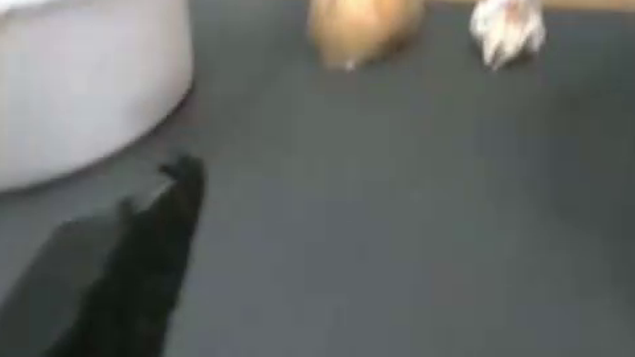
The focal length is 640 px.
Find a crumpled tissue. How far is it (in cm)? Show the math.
Pixel: (509, 17)
Edges: (470, 34), (543, 5)
Apparent size = sqrt((543 - 470)**2 + (34 - 5)**2) = 79 px
Real size ~ 5.3 cm
Depth = focal length * real size / apparent size = 640 * 5.3 / 79 = 42.9 cm
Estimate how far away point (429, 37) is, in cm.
52.4
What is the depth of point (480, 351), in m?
0.272
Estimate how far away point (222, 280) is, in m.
0.334
